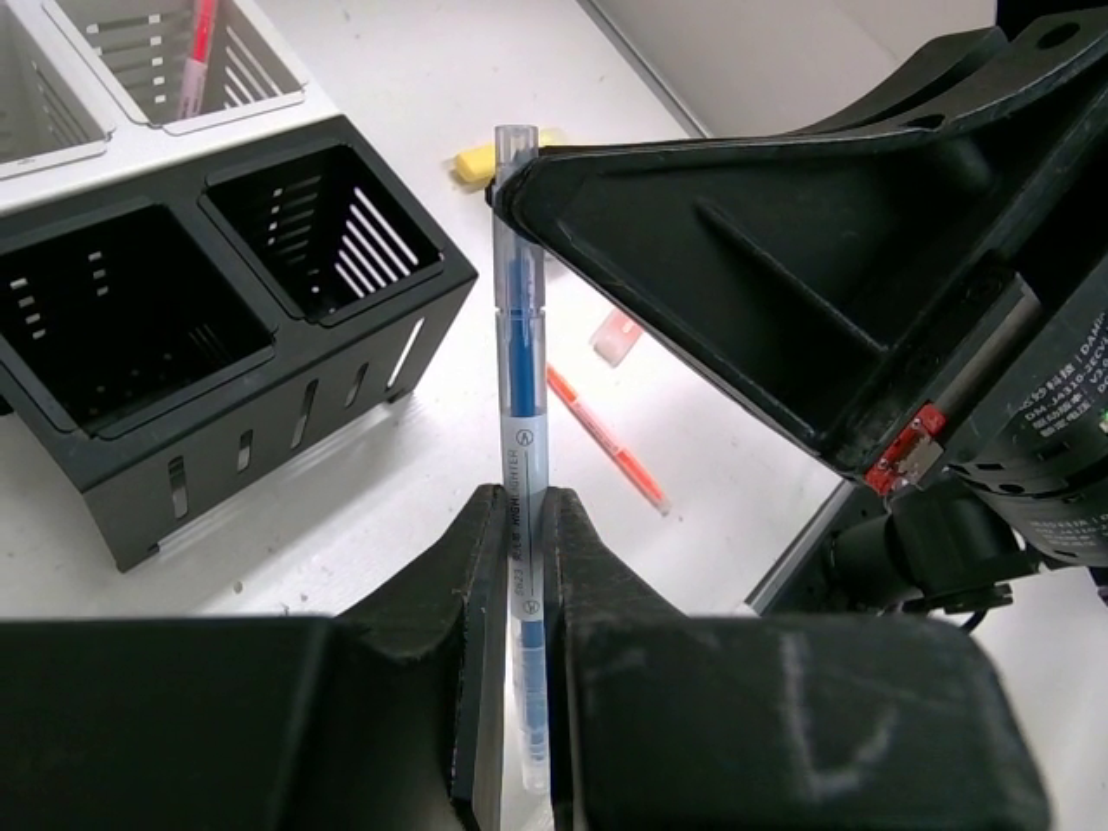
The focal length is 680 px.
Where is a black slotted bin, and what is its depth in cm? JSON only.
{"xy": [182, 350], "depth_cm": 35.2}
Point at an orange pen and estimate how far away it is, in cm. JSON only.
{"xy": [632, 468], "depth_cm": 47.9}
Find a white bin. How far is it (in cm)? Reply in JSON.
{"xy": [135, 42], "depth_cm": 32.7}
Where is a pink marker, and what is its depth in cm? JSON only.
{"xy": [194, 82], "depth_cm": 33.4}
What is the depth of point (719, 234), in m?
0.13
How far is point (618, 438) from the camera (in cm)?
48.8
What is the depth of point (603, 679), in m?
0.03
